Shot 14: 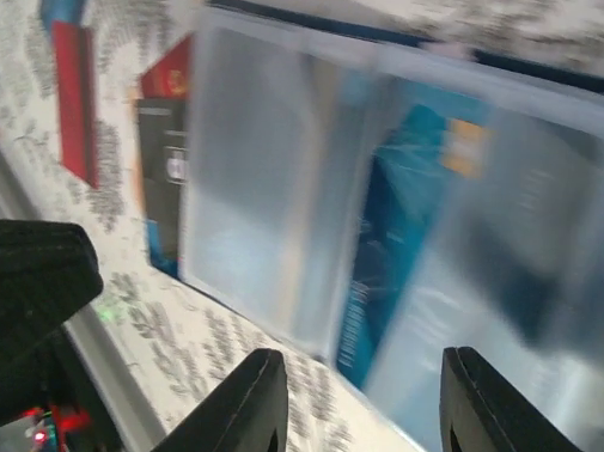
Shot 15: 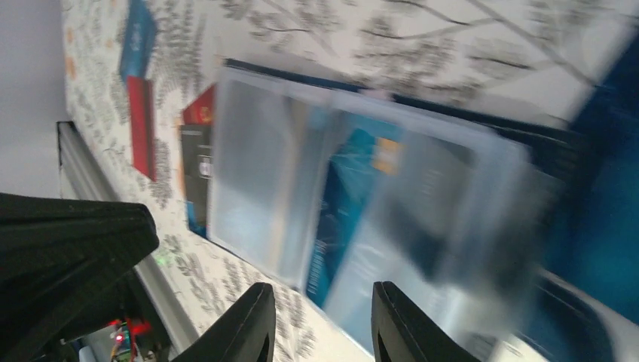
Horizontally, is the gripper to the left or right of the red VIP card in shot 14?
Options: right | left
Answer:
right
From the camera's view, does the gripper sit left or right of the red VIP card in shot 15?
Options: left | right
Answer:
right
